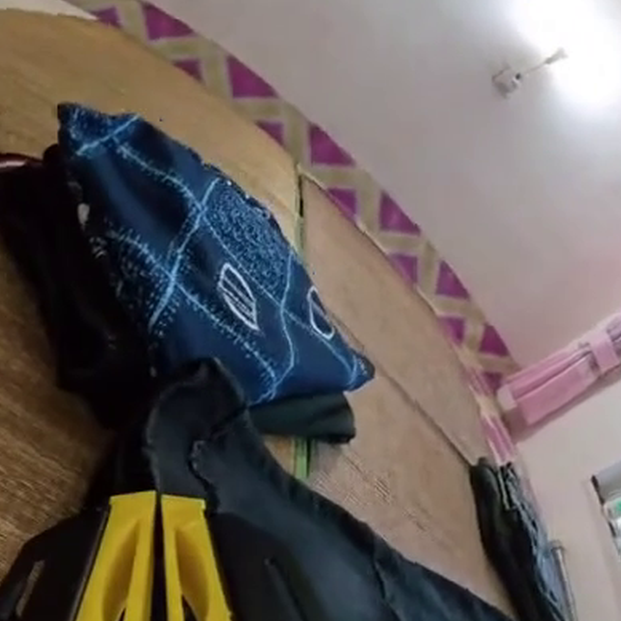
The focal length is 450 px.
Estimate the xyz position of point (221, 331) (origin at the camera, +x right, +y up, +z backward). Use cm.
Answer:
(-6.1, -1.3, -31.3)

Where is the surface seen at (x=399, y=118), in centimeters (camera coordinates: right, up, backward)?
(40.4, 82.2, -194.7)

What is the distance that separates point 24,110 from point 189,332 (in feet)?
1.65

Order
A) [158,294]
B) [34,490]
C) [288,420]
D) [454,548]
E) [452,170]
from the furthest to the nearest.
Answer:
[452,170]
[454,548]
[288,420]
[158,294]
[34,490]

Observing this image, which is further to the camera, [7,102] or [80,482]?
[7,102]

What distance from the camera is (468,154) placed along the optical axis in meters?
2.00

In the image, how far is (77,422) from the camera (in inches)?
10.26

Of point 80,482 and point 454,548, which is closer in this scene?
point 80,482

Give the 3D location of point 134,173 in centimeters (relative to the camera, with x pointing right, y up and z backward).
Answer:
(-13.4, 12.0, -36.1)

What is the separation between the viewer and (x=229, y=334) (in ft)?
1.05

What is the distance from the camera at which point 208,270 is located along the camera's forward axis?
0.36 m

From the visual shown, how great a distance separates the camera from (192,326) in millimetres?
290

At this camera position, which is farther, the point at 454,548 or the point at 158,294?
the point at 454,548

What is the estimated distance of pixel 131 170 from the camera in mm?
361

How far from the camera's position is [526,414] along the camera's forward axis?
2242 mm

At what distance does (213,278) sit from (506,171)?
6.606 ft

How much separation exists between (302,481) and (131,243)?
274 mm

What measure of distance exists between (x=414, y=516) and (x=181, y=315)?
510mm

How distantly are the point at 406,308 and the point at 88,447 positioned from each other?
1481mm

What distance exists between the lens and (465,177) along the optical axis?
2.05 m

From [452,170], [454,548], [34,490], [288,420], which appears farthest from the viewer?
[452,170]

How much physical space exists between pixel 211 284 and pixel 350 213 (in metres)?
1.86

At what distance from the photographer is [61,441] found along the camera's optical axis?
241mm
